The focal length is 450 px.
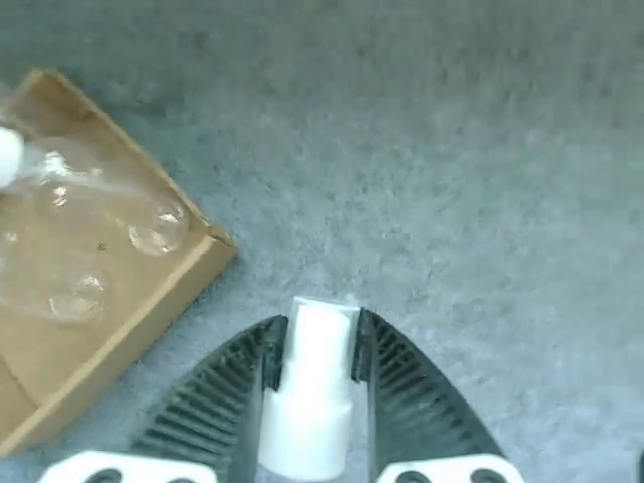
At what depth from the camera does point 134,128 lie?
0.963 feet

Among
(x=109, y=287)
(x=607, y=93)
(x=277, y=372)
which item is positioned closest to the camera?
(x=277, y=372)

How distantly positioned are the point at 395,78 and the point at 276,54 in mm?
78

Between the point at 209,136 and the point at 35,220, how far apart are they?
12.4 cm

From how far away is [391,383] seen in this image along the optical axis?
0.323 ft

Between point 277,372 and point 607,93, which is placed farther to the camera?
point 607,93

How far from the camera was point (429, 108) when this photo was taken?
0.866ft

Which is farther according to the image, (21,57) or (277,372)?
(21,57)

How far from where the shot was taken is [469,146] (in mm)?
257

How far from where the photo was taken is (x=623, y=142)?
244mm

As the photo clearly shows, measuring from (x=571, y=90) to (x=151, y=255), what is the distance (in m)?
0.259

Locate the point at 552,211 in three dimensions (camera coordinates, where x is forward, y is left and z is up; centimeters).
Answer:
(24.4, -11.8, 1.6)

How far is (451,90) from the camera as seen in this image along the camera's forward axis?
0.865ft

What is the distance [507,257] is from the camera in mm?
244

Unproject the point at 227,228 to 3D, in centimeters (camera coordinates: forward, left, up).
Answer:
(27.1, 6.3, 0.8)

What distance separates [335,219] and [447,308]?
0.260 ft

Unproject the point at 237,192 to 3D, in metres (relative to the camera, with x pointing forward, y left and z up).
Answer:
(0.274, 0.058, 0.030)

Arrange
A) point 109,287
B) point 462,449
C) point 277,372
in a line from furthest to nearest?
point 109,287, point 277,372, point 462,449

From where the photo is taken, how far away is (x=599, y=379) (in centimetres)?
22.8

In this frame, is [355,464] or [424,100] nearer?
[355,464]

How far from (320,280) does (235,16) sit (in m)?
0.181

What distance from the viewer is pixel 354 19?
0.920 ft

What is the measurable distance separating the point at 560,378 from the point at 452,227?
9.4 centimetres
